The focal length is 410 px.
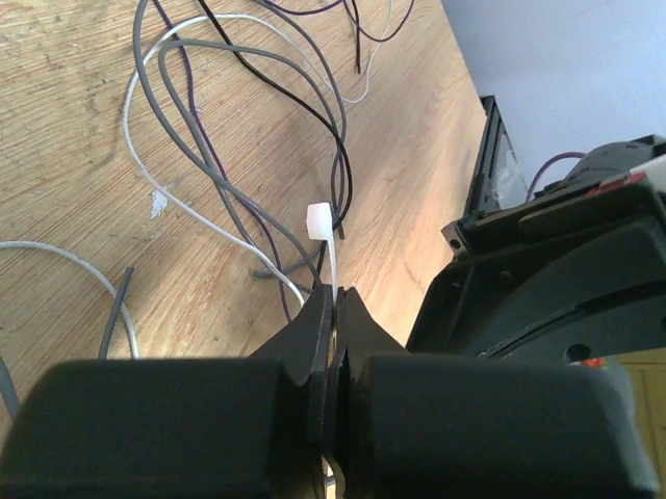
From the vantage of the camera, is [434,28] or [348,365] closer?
[348,365]

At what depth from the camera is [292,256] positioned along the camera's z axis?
240mm

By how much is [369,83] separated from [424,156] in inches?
4.03

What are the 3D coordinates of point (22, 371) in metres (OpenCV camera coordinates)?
(-0.101, 0.039, 0.131)

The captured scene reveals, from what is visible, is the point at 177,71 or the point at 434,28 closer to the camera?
the point at 177,71

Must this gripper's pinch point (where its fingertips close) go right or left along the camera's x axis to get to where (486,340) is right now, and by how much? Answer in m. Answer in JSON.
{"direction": "right", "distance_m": 0.067}

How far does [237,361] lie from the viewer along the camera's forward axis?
3.5 centimetres

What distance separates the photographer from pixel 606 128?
0.64 meters

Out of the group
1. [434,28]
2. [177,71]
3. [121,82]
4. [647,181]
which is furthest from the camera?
[434,28]

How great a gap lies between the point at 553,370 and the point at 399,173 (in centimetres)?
34.3

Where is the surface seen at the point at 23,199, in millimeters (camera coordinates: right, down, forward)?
(-107, -18, 139)

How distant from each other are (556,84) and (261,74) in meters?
0.56

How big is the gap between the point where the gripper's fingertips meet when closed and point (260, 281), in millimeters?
75

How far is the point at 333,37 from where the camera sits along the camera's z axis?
314 mm

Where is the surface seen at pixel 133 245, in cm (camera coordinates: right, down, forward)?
(-8.2, -0.2, 16.6)

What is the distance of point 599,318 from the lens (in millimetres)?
151

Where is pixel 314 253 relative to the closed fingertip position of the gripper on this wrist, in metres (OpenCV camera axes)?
(-0.005, -0.017, 0.106)

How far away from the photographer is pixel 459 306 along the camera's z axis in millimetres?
185

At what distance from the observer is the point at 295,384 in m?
0.04

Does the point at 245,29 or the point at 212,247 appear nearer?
the point at 212,247

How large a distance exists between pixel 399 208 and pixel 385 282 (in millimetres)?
74

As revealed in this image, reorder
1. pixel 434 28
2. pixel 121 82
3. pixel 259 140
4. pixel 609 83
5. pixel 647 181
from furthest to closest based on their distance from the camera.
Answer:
pixel 609 83
pixel 434 28
pixel 259 140
pixel 121 82
pixel 647 181

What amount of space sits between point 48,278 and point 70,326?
0.062 ft

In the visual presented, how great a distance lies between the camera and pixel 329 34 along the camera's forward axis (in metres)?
0.31

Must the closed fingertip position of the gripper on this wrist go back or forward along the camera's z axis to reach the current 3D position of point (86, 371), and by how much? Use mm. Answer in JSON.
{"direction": "back", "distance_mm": 116}

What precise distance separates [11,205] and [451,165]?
42.6cm

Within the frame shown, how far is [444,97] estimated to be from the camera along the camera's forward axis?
494 millimetres
